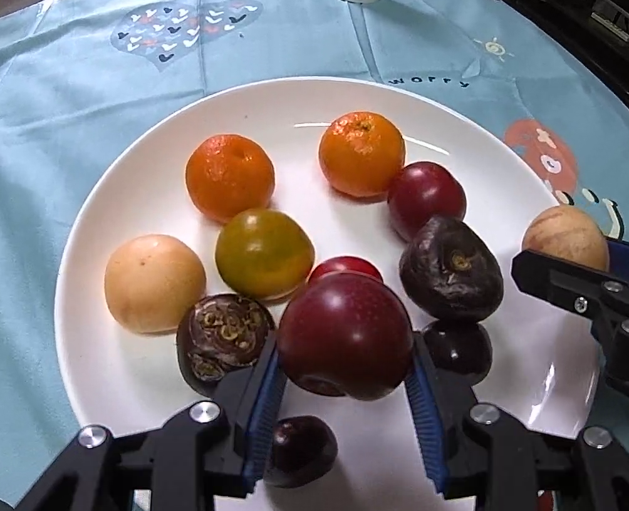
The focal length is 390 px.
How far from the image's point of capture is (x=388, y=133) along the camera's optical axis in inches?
7.31

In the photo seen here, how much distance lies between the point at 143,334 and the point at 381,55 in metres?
0.292

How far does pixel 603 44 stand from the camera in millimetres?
668

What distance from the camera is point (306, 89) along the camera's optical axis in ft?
0.723

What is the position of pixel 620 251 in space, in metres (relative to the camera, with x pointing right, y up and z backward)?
(0.136, 0.001, -0.133)

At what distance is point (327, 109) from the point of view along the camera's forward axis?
224 millimetres

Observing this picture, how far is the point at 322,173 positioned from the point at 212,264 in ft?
0.268

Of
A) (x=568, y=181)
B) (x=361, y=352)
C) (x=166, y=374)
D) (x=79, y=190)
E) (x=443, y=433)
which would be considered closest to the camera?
(x=443, y=433)

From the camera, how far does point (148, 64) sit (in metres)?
0.289

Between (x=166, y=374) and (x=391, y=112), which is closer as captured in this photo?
(x=166, y=374)

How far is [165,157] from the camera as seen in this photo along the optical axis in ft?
0.627

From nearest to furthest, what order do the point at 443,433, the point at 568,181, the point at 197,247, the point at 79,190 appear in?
1. the point at 443,433
2. the point at 197,247
3. the point at 79,190
4. the point at 568,181

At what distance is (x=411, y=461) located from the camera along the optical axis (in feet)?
0.455

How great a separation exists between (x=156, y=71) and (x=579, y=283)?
12.97 inches

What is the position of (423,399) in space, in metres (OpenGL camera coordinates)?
(0.026, -0.036, -0.088)

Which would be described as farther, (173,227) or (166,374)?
(173,227)

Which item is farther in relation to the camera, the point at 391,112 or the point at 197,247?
the point at 391,112

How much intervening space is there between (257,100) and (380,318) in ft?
0.547

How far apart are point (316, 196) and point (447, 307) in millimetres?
97

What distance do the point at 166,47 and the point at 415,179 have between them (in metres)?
0.278

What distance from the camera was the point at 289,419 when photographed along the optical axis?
0.417 feet

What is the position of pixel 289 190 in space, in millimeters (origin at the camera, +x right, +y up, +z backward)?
(-14, 36, -209)

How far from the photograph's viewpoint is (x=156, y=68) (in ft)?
0.934
